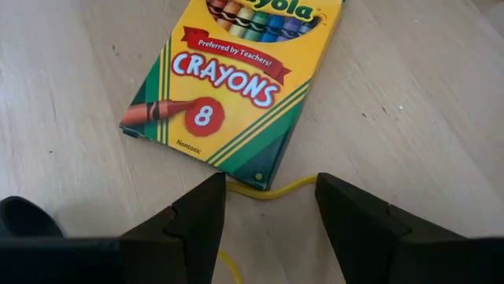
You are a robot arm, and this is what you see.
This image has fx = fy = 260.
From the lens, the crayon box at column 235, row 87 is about 11.1cm away.
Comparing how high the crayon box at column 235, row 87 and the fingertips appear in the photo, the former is higher.
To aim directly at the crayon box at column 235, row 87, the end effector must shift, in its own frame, up.
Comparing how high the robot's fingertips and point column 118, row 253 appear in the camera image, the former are higher.
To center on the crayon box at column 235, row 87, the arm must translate left.
